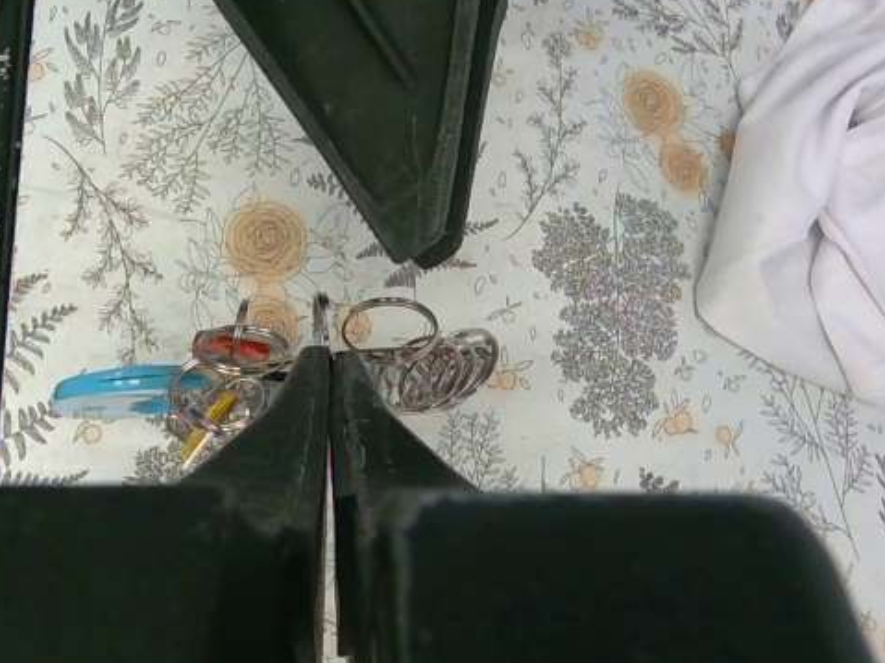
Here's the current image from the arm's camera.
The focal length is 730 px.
how much left or right till im lined up with the white cloth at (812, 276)
Measure in cm.
25.9 cm to the right
Along the direction of approach, how far does the white cloth lie ahead of the tips, in cm?
about 17.1 cm
